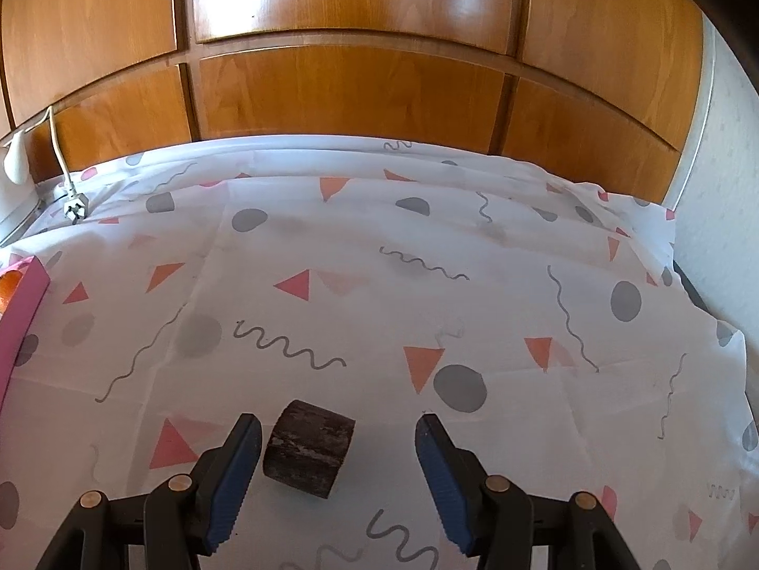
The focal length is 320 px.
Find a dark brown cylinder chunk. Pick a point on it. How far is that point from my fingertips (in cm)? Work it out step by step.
Where the fingertips would meet: pixel (339, 422), depth ~ 12.9 cm
Dark brown cylinder chunk: pixel (308, 444), depth ~ 10.9 cm
Forward = object depth - fingertip depth = 10.9 - 12.9 = -2.0 cm
Right of the fingertips ~ -1.1 cm
Down from the fingertips ~ 0.3 cm
Distance = sqrt(forward**2 + right**2 + down**2) = sqrt((-2.0)**2 + (-1.1)**2 + 0.3**2) = 2.3 cm
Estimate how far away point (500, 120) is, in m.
0.301
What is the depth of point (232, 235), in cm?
23.8
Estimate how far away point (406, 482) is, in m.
0.131
